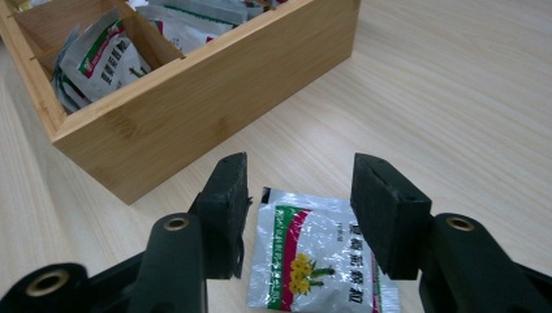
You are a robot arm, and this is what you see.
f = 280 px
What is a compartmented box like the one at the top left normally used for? Storing and sorting small items
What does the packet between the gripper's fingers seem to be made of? It seems to be made of shiny foil or plastic film.
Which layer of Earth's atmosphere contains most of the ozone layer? The stratosphere
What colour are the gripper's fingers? Black
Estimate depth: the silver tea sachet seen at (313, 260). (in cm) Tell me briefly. It's roughly 15.9 cm from the lens.
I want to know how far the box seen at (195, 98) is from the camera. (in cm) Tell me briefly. It's about 17.6 cm away.
